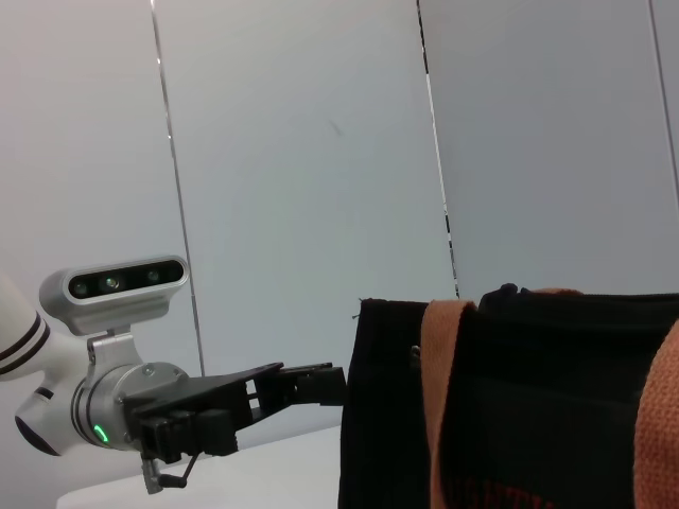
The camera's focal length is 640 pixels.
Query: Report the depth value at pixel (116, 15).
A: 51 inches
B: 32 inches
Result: B: 32 inches
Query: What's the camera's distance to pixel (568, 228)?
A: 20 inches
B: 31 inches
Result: B: 31 inches
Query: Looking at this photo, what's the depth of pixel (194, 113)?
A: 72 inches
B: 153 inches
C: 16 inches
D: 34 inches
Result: D: 34 inches
